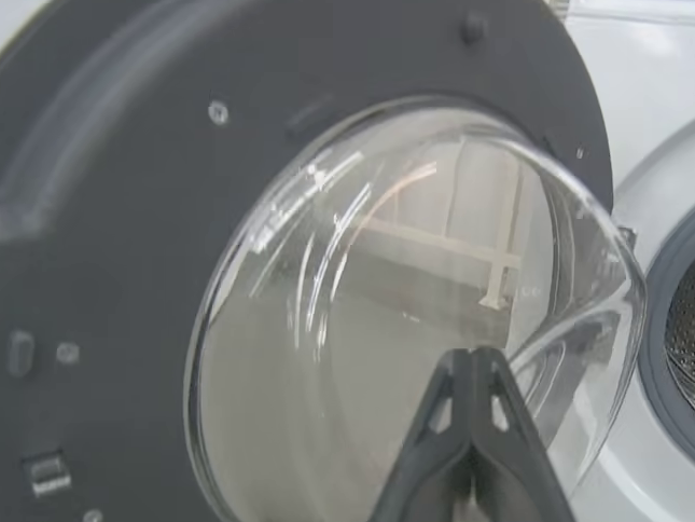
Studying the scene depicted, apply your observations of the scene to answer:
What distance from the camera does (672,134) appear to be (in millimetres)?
511

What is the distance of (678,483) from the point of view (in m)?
0.56

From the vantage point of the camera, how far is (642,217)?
56.2cm

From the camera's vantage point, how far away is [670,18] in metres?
0.51

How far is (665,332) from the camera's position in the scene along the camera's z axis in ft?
1.79

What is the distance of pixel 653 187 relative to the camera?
0.55m
